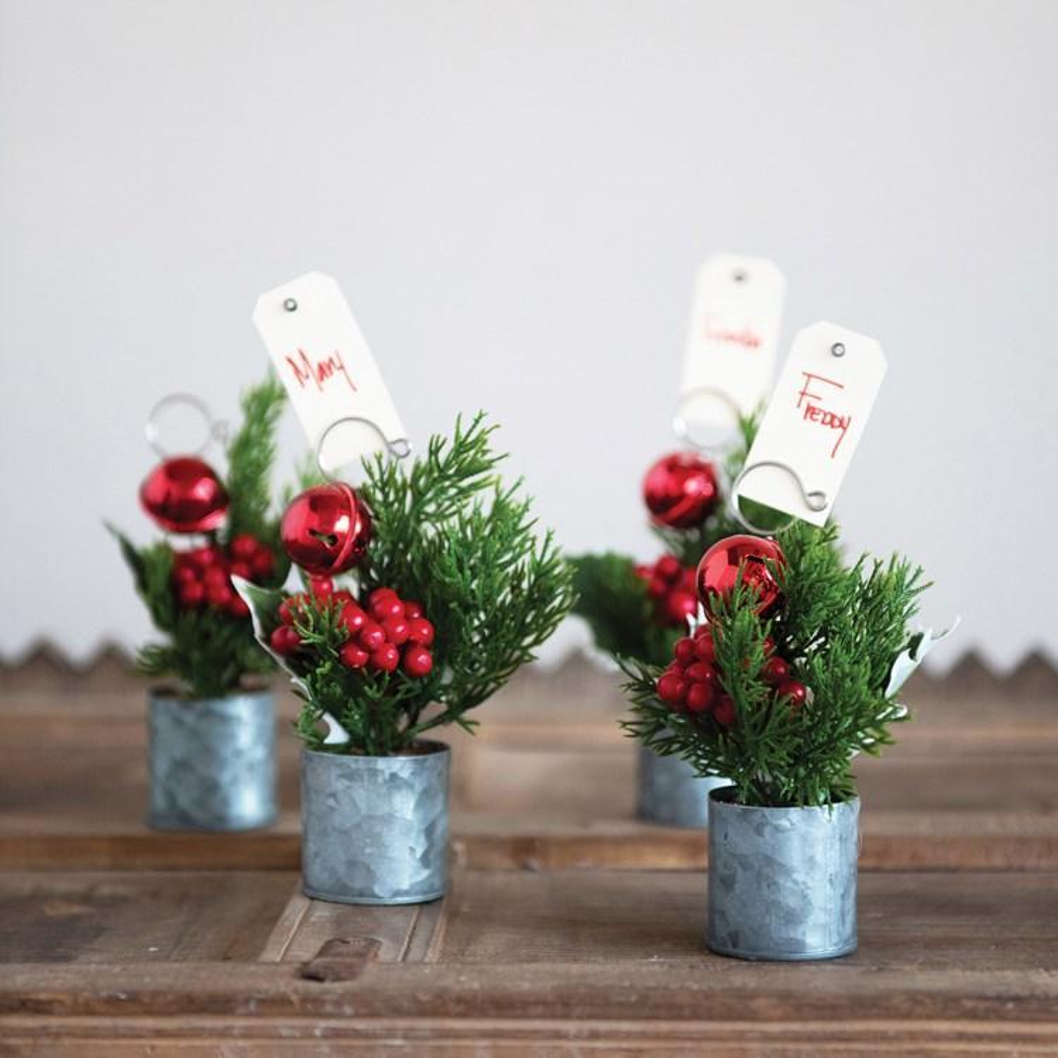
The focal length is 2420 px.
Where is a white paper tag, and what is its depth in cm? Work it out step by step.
Location: (814, 421)
Endpoints: (779, 509), (851, 330)
Size in the image = √((851 - 779)² + (509 - 330)²) = 193 px
True size ≈ 5.8 cm
Distance from the camera = focal length · true size / size in the image = 2420 · 5.8 / 193 = 72.7 cm
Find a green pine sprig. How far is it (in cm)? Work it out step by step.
Location: (454, 588)
Endpoints: (359, 749), (494, 428)
Size in the image = √((494 - 359)² + (749 - 428)²) = 348 px
True size ≈ 10.7 cm
Distance from the camera = focal length · true size / size in the image = 2420 · 10.7 / 348 = 74.4 cm
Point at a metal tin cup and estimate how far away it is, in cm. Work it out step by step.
Location: (782, 879)
Endpoints: (732, 787), (801, 958)
Size in the image = √((801 - 732)² + (958 - 787)²) = 184 px
True size ≈ 5.2 cm
Distance from the camera = focal length · true size / size in the image = 2420 · 5.2 / 184 = 68.4 cm
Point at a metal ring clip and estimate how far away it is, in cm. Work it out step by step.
Location: (807, 495)
Endpoints: (731, 498), (825, 494)
Size in the image = √((825 - 731)² + (498 - 494)²) = 94 px
True size ≈ 2.8 cm
Distance from the camera = focal length · true size / size in the image = 2420 · 2.8 / 94 = 72.1 cm
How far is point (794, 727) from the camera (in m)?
0.677
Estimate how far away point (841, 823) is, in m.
0.688
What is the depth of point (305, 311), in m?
0.762
